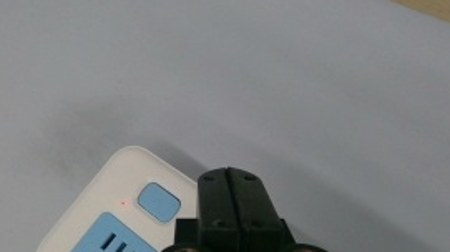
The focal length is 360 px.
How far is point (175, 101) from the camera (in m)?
0.197
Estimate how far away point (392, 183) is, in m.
0.158
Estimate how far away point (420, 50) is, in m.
0.177
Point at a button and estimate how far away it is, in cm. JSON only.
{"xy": [160, 201], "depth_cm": 14.7}
